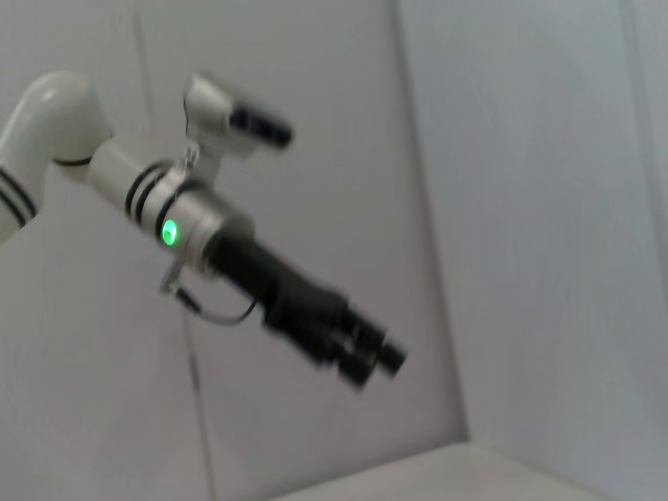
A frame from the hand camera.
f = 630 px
> Of the point at 27,70 and the point at 262,338, which has the smaller depth? Answer in a sentence.
The nearer to the camera, of the point at 27,70 and the point at 262,338, is the point at 27,70.
> Of the point at 652,25 and the point at 277,167, which has the smaller depth? Answer in a sentence.
The nearer to the camera, of the point at 652,25 and the point at 277,167, is the point at 652,25.
> Of the point at 559,257 and the point at 523,459, which has the smaller depth? Answer in a sentence.
The nearer to the camera, of the point at 559,257 and the point at 523,459, is the point at 559,257.
> Need depth of the point at 116,427 from the camera. Give it in m. No need to be exact. Answer in a sentence.
Looking through the camera, the point at 116,427 is about 0.76 meters away.
